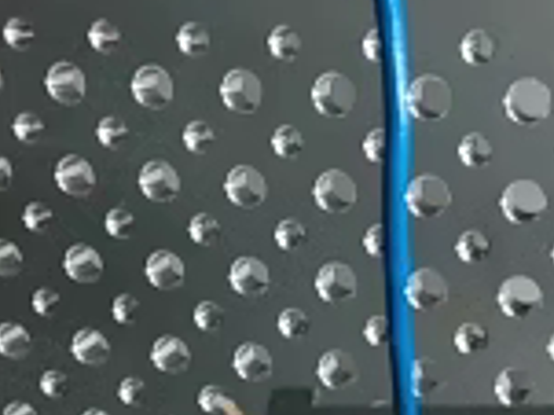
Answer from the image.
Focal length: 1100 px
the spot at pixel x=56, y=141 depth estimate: 0.253 m
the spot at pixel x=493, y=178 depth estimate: 0.221 m
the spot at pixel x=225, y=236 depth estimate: 0.244 m
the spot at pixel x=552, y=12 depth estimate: 0.210 m
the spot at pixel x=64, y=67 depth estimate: 0.249 m
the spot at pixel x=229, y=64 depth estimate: 0.235 m
